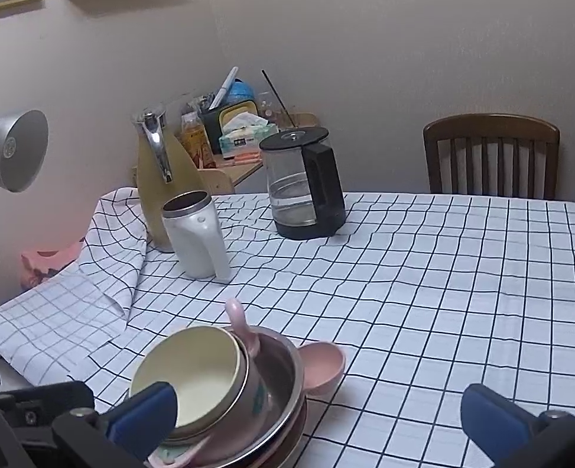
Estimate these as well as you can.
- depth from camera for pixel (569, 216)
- 70.0 centimeters
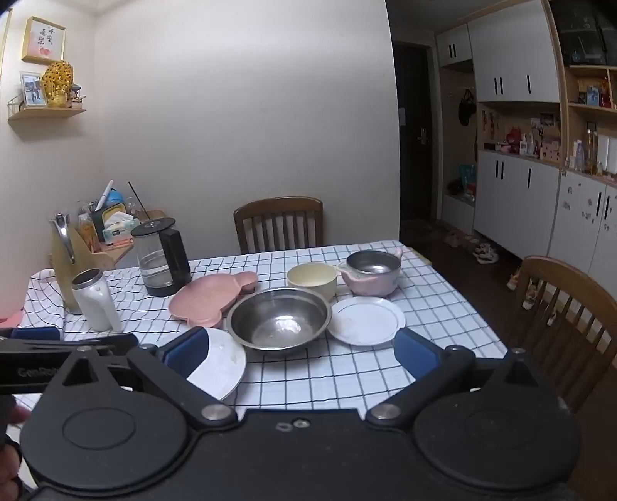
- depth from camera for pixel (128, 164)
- 130.7 centimeters
